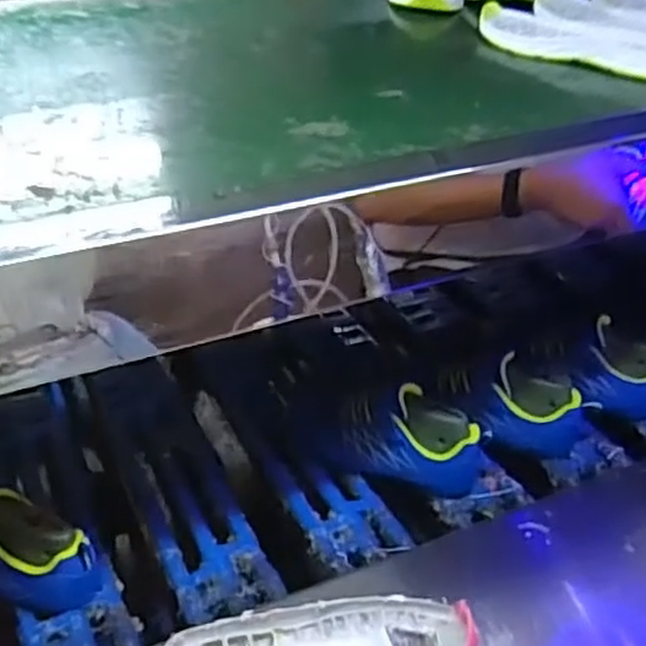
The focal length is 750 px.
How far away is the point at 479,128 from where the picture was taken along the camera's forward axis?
0.619 metres

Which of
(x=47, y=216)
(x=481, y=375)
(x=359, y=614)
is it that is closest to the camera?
(x=47, y=216)

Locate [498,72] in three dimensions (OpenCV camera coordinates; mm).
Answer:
(167, -238, 766)

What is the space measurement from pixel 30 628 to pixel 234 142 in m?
0.449

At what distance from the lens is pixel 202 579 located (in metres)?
0.689

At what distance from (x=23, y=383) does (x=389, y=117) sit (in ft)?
1.757

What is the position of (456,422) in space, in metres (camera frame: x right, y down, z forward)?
(0.135, 0.102, 0.773)

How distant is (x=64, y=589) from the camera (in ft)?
2.121

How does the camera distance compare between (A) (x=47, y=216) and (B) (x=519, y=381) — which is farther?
(B) (x=519, y=381)

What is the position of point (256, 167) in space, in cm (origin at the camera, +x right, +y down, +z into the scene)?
(-4.8, -11.0, 54.8)

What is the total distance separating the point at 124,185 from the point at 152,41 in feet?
1.208

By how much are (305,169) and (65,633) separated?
0.443 metres

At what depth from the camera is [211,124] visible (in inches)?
24.53

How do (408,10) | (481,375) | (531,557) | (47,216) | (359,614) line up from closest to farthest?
1. (47,216)
2. (359,614)
3. (531,557)
4. (481,375)
5. (408,10)

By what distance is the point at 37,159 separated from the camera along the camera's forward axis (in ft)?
1.802

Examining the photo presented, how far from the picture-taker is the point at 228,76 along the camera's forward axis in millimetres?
735

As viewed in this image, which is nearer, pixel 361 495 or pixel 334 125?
pixel 334 125

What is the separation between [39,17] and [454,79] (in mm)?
492

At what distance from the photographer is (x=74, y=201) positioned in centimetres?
49.1

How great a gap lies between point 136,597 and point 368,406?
435 mm

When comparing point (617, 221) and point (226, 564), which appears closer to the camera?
point (226, 564)

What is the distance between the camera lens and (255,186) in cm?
52.1

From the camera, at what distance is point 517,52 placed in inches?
31.43
